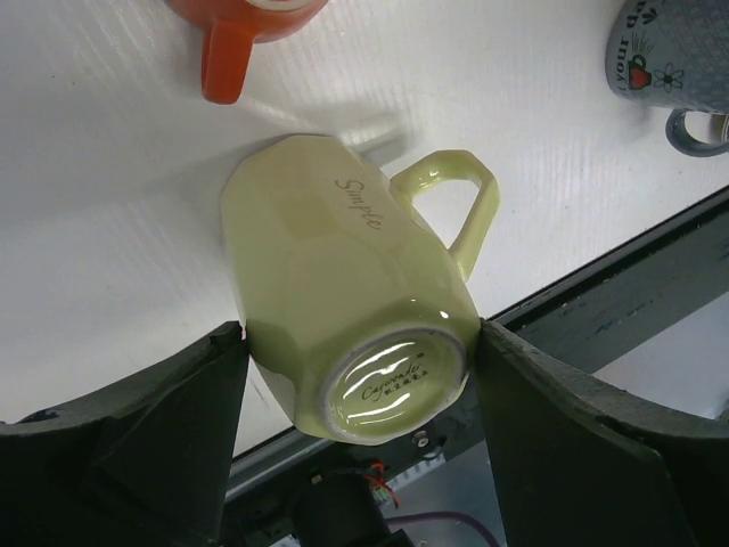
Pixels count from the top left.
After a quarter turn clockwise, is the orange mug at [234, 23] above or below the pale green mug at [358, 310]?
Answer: above
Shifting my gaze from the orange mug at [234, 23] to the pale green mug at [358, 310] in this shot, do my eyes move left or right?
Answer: right
